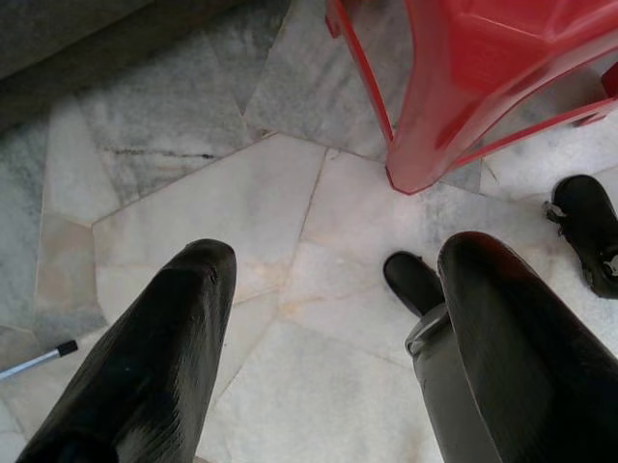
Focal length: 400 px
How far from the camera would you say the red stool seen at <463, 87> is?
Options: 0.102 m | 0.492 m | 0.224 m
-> 0.224 m
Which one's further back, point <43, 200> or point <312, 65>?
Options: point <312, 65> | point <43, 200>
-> point <43, 200>
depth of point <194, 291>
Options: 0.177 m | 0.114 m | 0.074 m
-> 0.074 m
